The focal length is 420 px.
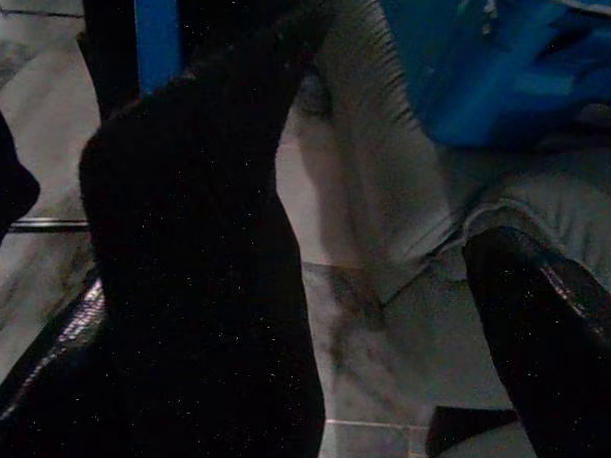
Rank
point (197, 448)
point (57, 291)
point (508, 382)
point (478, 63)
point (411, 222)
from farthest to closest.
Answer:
point (57, 291), point (411, 222), point (478, 63), point (508, 382), point (197, 448)

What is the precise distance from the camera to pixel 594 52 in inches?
12.83

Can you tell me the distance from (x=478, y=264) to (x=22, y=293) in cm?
82.2

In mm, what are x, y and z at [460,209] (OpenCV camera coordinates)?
(166, -21, 455)

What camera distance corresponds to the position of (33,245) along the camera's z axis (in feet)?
2.483

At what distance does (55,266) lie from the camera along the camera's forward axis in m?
0.750

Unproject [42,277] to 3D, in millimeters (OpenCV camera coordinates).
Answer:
(-465, 86, 737)

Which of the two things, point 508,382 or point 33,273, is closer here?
point 508,382

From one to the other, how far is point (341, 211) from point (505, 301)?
824mm

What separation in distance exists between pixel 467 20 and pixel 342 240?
0.543 metres

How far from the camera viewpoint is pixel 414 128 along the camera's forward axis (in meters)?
0.504

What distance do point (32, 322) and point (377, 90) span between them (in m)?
0.666

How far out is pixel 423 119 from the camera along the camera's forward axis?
46.9 cm

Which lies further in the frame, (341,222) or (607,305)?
(341,222)

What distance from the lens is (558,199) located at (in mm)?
365

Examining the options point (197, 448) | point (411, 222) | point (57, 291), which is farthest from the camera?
point (57, 291)

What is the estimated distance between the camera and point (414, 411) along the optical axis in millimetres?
735

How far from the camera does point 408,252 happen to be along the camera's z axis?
0.535 meters

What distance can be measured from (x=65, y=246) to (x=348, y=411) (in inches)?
23.21

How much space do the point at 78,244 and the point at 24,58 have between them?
0.526 metres

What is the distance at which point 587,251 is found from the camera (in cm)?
32.4

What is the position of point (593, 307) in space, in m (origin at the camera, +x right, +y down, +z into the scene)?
(0.044, 0.012, 0.065)

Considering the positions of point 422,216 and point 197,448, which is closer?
point 197,448
